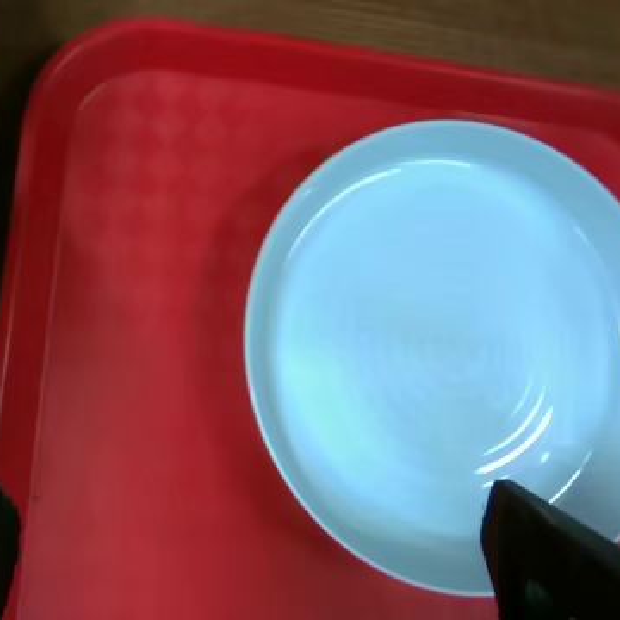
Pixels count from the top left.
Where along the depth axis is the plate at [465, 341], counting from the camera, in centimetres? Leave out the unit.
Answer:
24.1
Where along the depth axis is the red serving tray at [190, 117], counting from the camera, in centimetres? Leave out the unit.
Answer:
23.5
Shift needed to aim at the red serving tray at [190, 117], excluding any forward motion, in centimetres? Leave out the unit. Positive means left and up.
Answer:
2.5, 4.2
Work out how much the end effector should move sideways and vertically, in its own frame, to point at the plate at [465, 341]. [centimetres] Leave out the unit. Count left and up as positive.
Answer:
-9.3, -4.6
